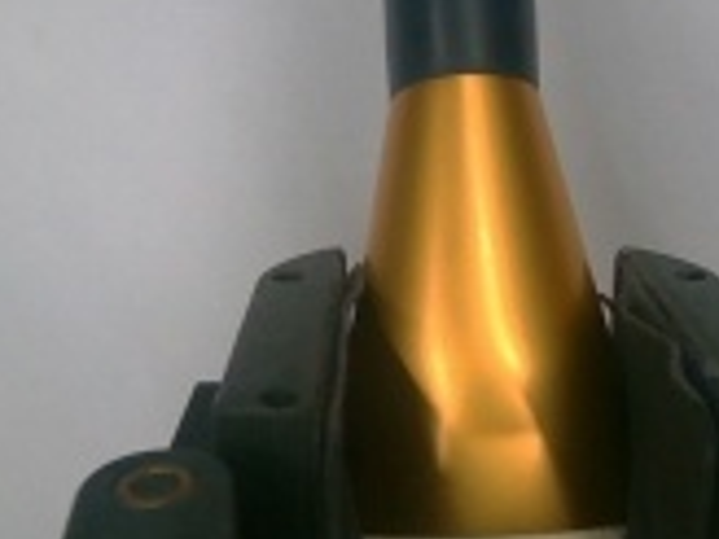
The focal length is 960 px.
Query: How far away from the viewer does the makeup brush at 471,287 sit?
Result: 9.2 cm.
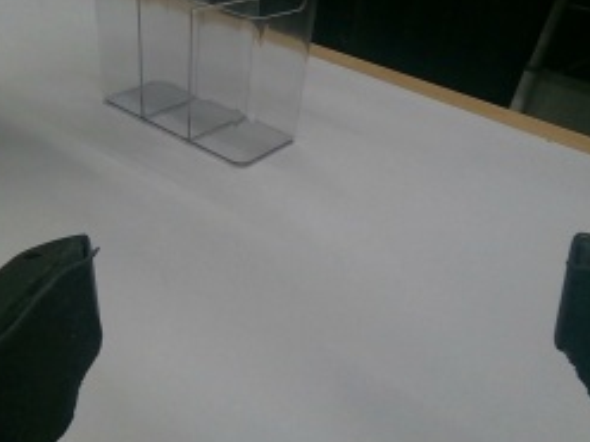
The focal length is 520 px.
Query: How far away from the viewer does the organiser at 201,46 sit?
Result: 28.1 cm.
